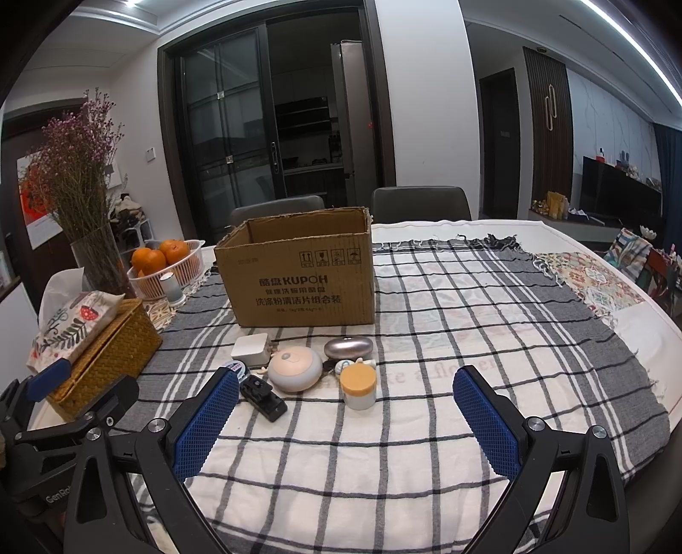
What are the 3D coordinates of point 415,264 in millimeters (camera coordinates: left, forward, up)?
(-158, 573, 66)

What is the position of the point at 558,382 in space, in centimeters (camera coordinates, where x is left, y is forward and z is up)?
(-28.2, 24.8, -11.8)

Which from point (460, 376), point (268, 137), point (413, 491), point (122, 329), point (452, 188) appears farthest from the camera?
point (268, 137)

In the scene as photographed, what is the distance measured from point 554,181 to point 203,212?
136.88 inches

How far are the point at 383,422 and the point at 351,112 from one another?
1.84 meters

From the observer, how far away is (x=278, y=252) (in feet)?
1.13

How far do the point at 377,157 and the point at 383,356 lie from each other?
5.361ft

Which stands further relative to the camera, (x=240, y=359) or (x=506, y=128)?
(x=506, y=128)

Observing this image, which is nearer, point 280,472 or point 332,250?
point 280,472

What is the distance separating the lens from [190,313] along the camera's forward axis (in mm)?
488

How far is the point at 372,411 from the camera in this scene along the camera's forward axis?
27.3cm

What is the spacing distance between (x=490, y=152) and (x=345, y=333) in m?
3.52

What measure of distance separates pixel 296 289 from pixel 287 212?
0.58 m

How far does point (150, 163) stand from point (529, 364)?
227.4cm

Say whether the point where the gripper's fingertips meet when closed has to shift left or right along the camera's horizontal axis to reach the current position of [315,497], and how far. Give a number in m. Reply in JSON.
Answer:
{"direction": "left", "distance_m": 0.028}

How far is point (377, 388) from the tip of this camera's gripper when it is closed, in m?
0.19

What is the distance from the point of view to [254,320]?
0.42 meters

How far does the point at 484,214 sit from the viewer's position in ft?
10.83

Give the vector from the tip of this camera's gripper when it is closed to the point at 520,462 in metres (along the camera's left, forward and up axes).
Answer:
(-0.050, -0.078, -0.013)

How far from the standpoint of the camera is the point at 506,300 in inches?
16.33

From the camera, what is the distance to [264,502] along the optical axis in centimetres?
18.3

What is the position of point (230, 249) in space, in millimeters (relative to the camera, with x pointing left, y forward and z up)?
(162, 346, 62)

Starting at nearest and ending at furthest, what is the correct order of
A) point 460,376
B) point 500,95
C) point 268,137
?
point 460,376 → point 268,137 → point 500,95

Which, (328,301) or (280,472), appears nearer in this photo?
(280,472)

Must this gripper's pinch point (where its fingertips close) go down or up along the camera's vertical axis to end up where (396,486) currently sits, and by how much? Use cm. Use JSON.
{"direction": "down", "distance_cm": 14.3}

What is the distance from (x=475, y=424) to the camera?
8.3 cm

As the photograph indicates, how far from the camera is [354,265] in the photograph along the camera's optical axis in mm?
347
